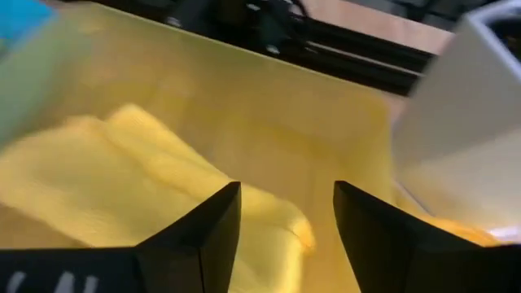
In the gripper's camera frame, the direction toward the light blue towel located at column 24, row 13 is up.
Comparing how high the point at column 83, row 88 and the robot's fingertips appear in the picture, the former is higher.
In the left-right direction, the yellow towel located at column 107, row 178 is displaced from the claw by 4.2 inches left.
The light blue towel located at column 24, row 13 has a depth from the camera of 9.0 inches.
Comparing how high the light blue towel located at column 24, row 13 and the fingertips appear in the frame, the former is higher.
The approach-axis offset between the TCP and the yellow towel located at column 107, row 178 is 1.8 inches.
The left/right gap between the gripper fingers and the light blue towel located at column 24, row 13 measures 8.7 inches left.
